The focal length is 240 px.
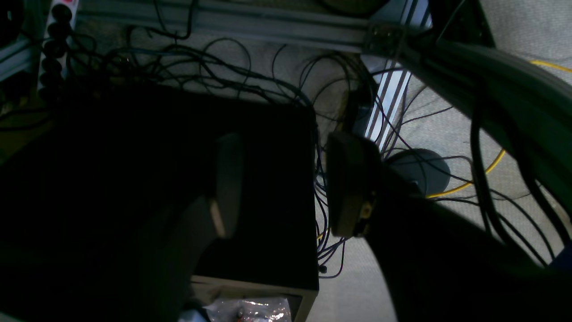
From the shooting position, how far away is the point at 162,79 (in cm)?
64.7

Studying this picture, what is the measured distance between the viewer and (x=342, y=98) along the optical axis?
646 millimetres

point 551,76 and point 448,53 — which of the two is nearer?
point 551,76

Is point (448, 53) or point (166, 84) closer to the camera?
point (448, 53)

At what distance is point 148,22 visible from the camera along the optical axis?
0.539m

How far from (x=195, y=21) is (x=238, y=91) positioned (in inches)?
7.29

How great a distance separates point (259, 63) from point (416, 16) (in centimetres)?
36.2

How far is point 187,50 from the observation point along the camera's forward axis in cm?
61.0

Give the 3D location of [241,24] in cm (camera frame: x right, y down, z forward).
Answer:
(-10.9, -30.7, 53.5)

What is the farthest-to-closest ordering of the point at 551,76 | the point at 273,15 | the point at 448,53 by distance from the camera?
the point at 273,15 > the point at 448,53 > the point at 551,76

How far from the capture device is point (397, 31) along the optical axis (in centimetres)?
50.2

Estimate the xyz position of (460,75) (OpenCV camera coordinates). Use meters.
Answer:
(0.197, -0.102, 0.279)

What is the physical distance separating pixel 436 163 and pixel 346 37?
1.477 ft

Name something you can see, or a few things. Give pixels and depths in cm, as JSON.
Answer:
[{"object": "dark box", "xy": [134, 178], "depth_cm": 34.3}]

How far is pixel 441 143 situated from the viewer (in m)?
0.694

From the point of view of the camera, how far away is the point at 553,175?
17.2 centimetres

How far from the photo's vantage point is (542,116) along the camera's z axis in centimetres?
18.7

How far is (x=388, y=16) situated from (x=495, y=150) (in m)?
0.510
